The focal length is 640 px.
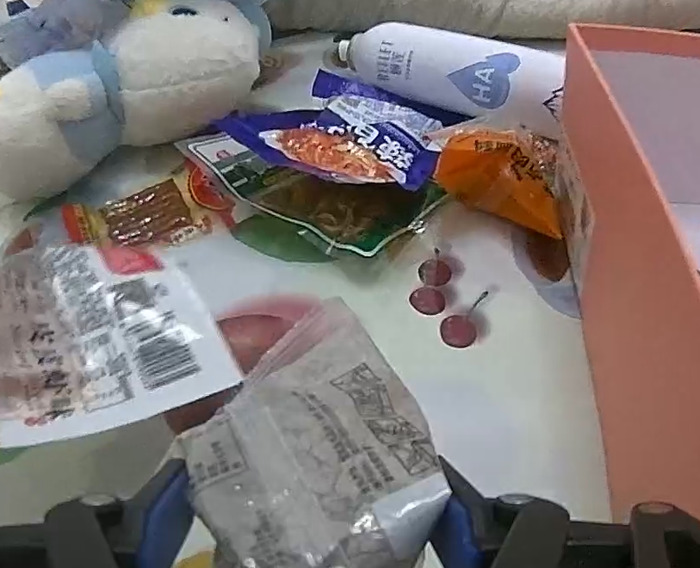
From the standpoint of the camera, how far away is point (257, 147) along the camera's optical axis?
14.37 inches

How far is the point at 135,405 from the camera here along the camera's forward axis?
0.205 meters

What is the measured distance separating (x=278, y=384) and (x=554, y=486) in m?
0.168

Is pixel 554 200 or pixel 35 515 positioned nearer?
pixel 35 515

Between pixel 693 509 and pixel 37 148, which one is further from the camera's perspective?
pixel 37 148

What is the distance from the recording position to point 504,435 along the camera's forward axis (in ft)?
0.902

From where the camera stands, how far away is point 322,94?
46.4cm

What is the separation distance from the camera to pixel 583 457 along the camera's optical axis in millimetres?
262

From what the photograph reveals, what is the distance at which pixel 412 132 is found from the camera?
0.425m

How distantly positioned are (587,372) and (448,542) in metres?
0.212

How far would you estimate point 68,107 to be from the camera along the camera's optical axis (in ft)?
1.260

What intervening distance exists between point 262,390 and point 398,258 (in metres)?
0.235

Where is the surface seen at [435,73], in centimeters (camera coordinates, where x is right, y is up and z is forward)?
(6.3, 15.2, 44.2)

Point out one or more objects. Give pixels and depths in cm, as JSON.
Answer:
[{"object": "pink box", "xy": [620, 269], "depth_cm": 24.4}, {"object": "grey speckled snack bag", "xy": [319, 441], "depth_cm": 12.5}]

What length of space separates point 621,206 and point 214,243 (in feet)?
0.793

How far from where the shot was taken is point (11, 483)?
267mm

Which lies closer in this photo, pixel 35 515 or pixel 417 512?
pixel 417 512

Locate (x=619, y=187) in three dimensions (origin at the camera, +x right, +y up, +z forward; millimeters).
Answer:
(109, 40, 239)
